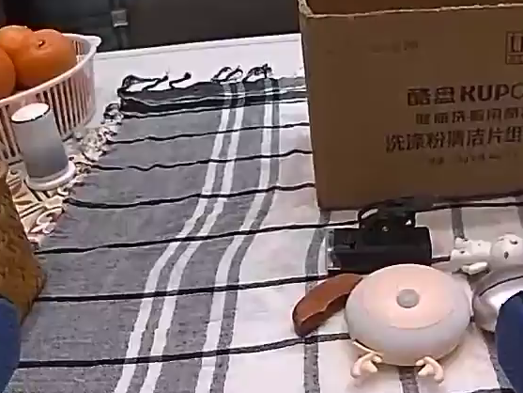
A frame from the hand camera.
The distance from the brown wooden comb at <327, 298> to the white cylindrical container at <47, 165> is 30.4 cm.
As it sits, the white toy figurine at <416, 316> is 3.3 cm tall.
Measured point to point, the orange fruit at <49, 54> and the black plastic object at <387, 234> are 39.1 cm apart.
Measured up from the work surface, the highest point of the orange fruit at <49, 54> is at 10.9 cm.
